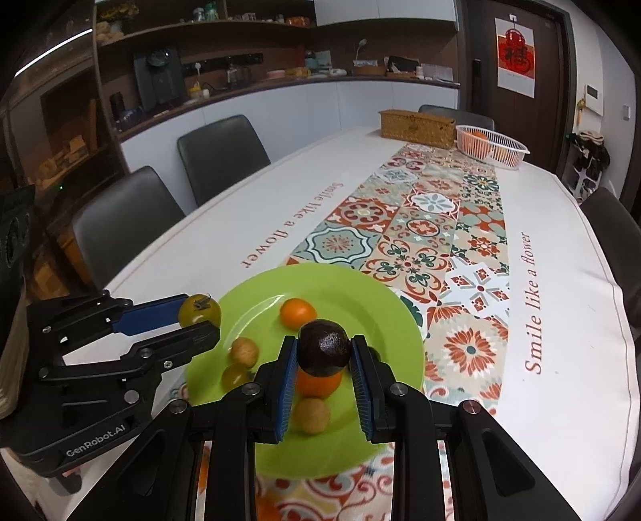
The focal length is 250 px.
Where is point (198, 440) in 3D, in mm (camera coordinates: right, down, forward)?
(-43, 56, 62)

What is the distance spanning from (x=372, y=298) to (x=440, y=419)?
0.180 meters

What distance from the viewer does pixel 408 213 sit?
38.6 cm

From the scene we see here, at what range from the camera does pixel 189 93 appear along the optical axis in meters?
0.941

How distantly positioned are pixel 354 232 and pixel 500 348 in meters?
0.251

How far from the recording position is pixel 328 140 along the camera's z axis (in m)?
0.775

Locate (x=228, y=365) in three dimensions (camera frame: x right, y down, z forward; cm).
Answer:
(-9.2, 8.6, 21.3)

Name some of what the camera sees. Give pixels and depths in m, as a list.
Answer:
- tomato (200, 310): 0.136 m
- dark round fruit (324, 348): 0.113 m

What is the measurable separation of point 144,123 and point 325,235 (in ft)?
2.862

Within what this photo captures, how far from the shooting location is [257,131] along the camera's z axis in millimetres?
1066

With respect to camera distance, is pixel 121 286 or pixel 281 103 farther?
pixel 281 103

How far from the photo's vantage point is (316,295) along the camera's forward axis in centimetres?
26.4

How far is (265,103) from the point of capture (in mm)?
1033

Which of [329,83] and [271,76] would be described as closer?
[271,76]

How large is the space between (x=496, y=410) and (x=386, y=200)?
0.372 m

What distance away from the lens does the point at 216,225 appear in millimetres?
420

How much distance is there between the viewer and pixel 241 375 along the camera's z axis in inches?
7.35

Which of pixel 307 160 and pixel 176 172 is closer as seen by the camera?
pixel 307 160
